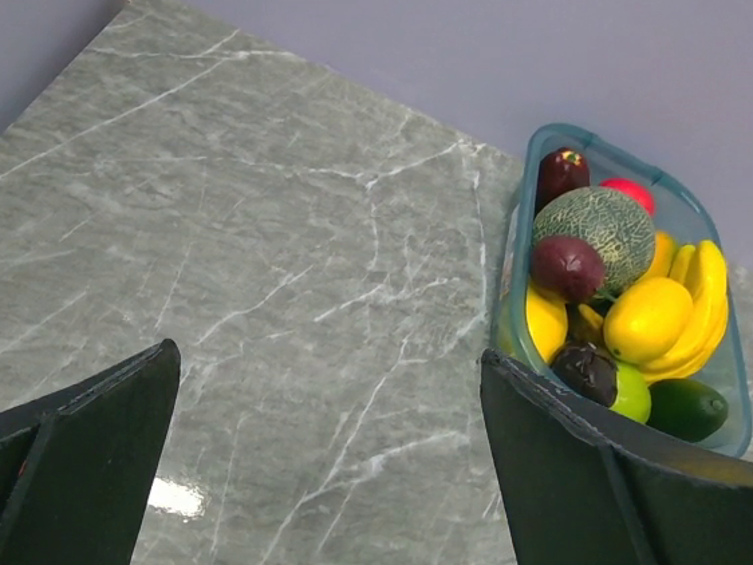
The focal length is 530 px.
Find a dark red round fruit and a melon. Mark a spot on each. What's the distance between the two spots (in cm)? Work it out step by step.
Dark red round fruit: at (567, 267), depth ≈ 44.1 cm
Melon: at (594, 213), depth ≈ 48.2 cm
Gap in the image plane ≈ 6.7 cm
Depth gap = 48.2 - 44.1 = 4.1 cm
Total distance = √(gap in the image plane² + depth gap²) = √(6.7² + 4.1²) = 7.9 cm
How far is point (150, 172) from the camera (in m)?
0.48
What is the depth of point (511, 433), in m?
0.12
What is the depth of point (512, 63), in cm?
58.0
